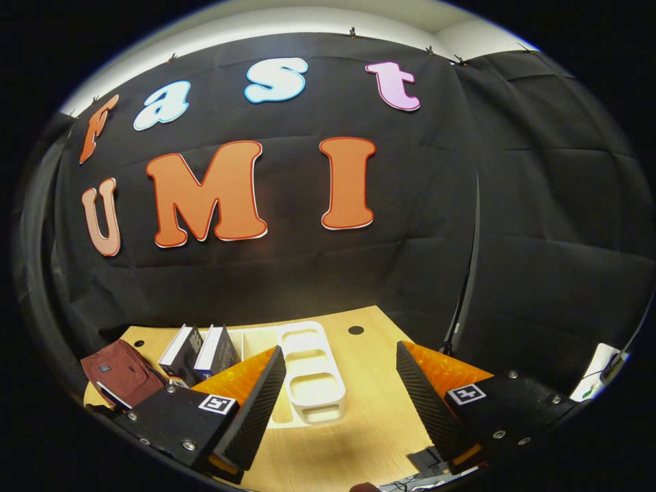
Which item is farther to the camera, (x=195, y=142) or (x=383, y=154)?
(x=383, y=154)

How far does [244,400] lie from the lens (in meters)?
0.07

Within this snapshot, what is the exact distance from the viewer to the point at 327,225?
0.65 metres

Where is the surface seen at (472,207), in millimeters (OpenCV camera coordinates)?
(584, -181, 739)

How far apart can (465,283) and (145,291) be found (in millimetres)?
1260

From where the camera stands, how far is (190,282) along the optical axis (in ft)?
1.98

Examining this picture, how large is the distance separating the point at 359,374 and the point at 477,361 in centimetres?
62.6

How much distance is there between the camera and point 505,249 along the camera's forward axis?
58.1 cm

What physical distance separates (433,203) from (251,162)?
615mm

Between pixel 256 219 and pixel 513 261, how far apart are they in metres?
0.85

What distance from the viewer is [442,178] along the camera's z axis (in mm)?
684

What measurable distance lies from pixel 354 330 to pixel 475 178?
814 millimetres

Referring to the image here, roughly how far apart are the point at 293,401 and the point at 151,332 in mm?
785

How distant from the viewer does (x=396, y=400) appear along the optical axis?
14.74 inches

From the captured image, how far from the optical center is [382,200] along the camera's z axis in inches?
26.40

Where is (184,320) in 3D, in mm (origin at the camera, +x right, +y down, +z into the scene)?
(-542, 312, 652)

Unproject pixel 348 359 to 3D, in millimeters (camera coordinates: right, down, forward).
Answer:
(59, 364, 547)

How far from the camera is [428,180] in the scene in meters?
0.68

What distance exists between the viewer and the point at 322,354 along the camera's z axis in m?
0.39
